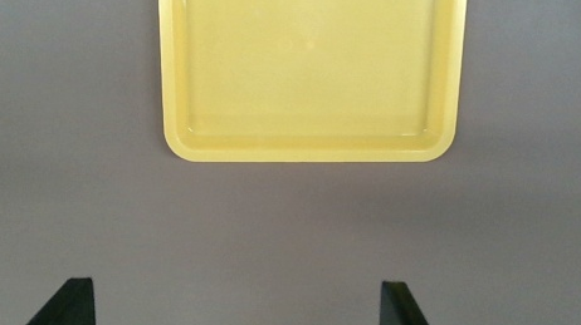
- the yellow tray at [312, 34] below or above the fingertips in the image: above
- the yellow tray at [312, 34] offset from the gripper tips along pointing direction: 40.5 centimetres
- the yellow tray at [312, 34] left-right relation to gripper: right
